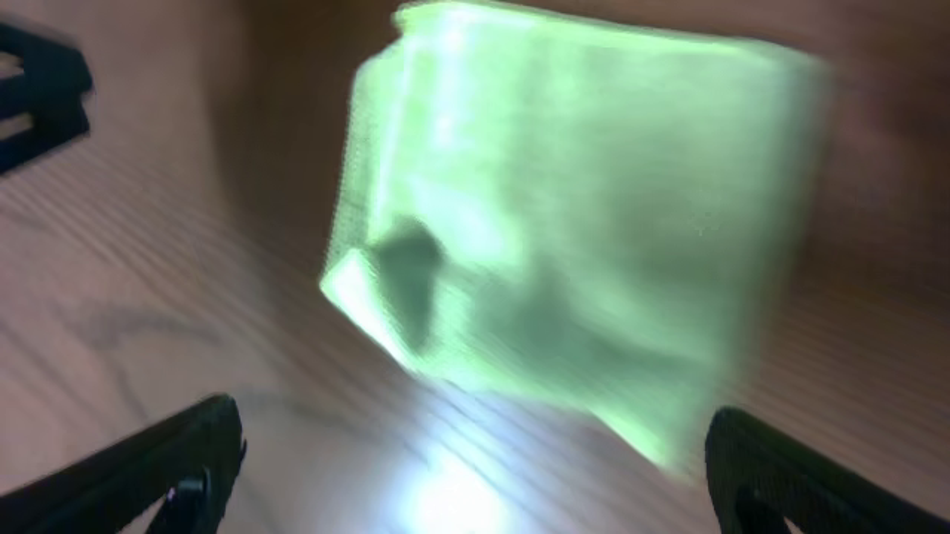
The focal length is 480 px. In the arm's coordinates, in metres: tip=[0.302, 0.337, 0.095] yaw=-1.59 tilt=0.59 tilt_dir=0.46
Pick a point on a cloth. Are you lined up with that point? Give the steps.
Cloth: pixel (575, 186)
Spot straight below the gripper: (547, 371)
Offset right in the image ≈ 0.015 m
Offset up in the image ≈ 0.071 m
Image right, in the arm's axes = (cos(yaw), sin(yaw)) = (cos(-1.59), sin(-1.59)) = (-0.019, -1.000)
Image up, in the arm's axes = (-sin(yaw), cos(yaw)) = (1.000, -0.019)
Move = offset right × image right + offset up × image up = 0.015 × (-0.019, -1.000) + 0.071 × (1.000, -0.019) = (0.071, -0.016) m
Target = tip + move = (0.302, 0.337) + (0.071, -0.016) = (0.373, 0.321) m
Distance to move = √(0.071² + (-0.016)²) = 0.073 m
Lined up (within 0.02 m)? 0.073 ≥ 0.02, so no
